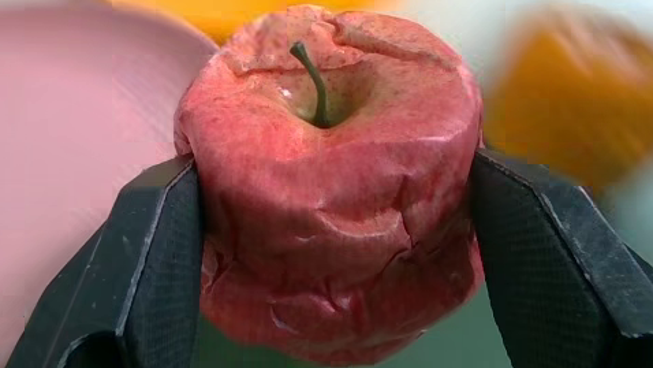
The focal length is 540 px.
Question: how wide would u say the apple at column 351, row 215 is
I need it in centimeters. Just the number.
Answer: 4.6

